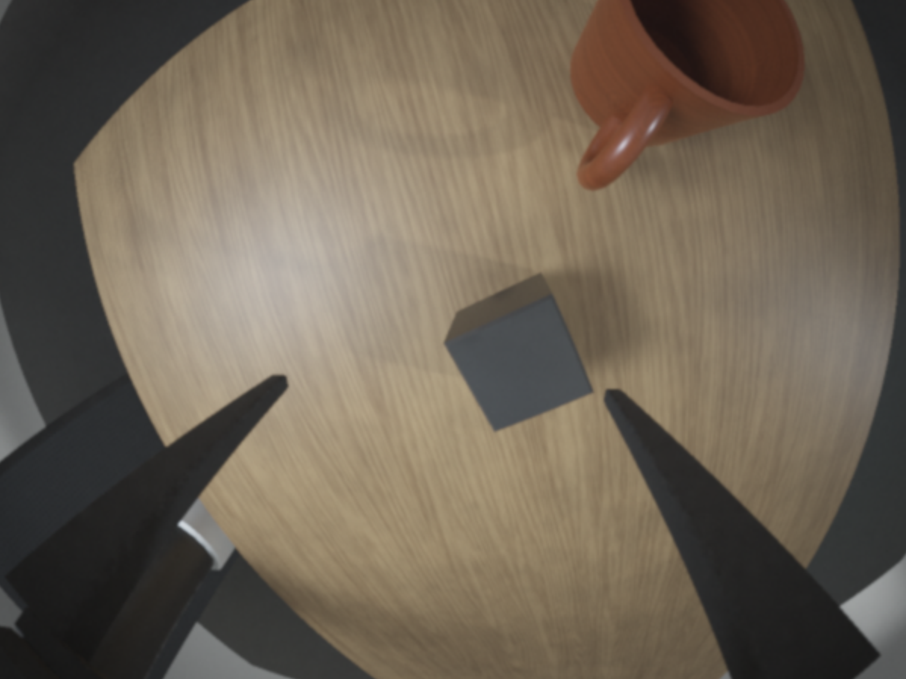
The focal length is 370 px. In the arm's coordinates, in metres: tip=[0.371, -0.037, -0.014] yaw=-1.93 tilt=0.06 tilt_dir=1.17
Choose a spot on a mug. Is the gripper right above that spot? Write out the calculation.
Mug: pixel (695, 47)
Where the gripper would land: (452, 354)
Error right in the image ≈ 0.104 m
Error up in the image ≈ 0.146 m
Image right, in the arm's axes = (cos(yaw), sin(yaw)) = (cos(-1.93), sin(-1.93)) = (-0.352, -0.936)
Image up, in the arm's axes = (-sin(yaw), cos(yaw)) = (0.936, -0.352)
Move = error right * image right + error up * image up = 0.104 * (-0.352, -0.936) + 0.146 * (0.936, -0.352) = (0.100, -0.149) m
Target = tip + move = (0.371, -0.037) + (0.100, -0.149) = (0.471, -0.186) m
Distance to move = sqrt(0.100^2 + (-0.149)^2) = 0.179 m
Lined up (within 0.02 m)? 0.179 >= 0.02, so no
